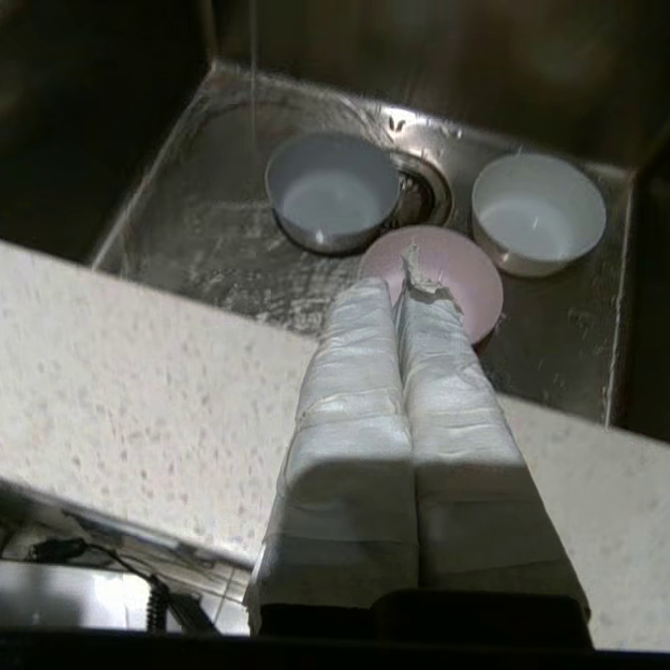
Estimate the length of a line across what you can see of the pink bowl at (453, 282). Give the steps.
Physical span ~ 13.0 cm
Edges: (374, 242), (501, 307)
Apparent span = sqrt((501 - 374)**2 + (307 - 242)**2) = 143 px
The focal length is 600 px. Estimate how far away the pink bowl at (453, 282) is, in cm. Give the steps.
Distance = focal length * physical span / apparent span = 600 * 13.0 / 143 = 54.5 cm
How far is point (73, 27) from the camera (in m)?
0.455
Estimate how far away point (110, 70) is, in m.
0.510
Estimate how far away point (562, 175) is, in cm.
58.2
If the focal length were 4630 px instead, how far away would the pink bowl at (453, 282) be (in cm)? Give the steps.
Distance = focal length * physical span / apparent span = 4630 * 13.0 / 143 = 420.9 cm
